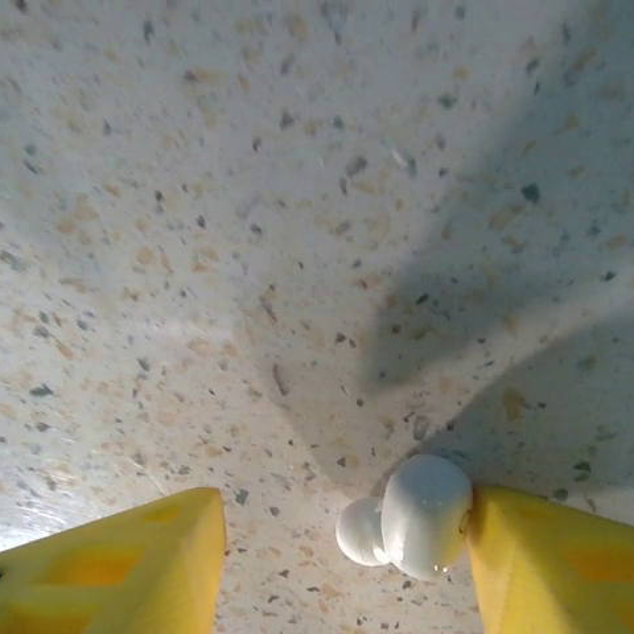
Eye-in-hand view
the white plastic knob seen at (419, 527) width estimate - 0.020 meters
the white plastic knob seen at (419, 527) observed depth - 0.087 meters
